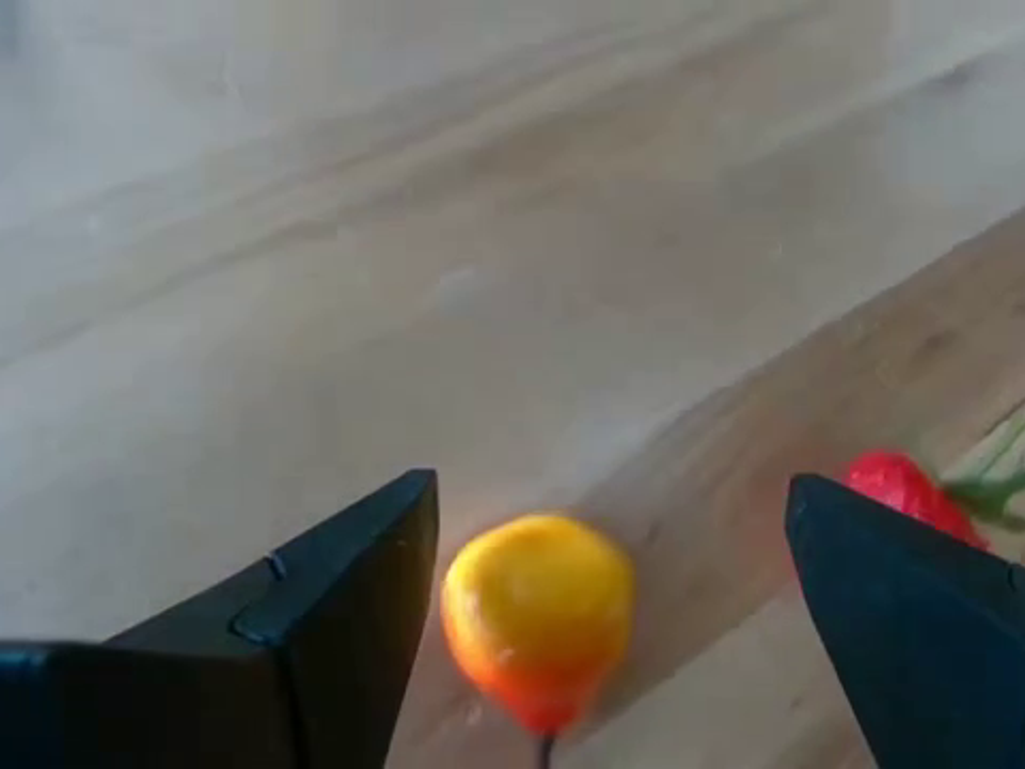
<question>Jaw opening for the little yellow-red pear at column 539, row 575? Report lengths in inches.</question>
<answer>1.3 inches</answer>
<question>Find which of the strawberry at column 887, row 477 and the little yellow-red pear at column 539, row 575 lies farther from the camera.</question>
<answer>the strawberry</answer>
